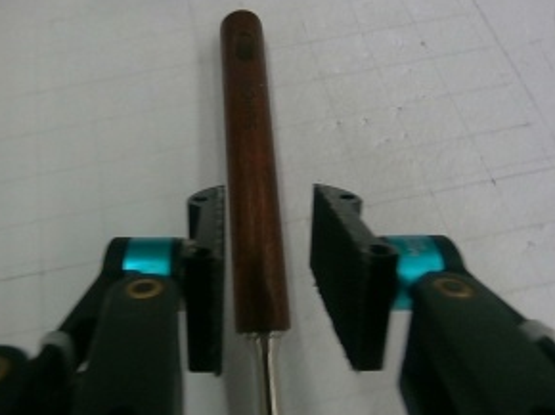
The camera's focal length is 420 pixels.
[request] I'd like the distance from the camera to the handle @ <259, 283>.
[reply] It's 12.3cm away.
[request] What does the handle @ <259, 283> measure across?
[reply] I'd put it at 1.6cm.
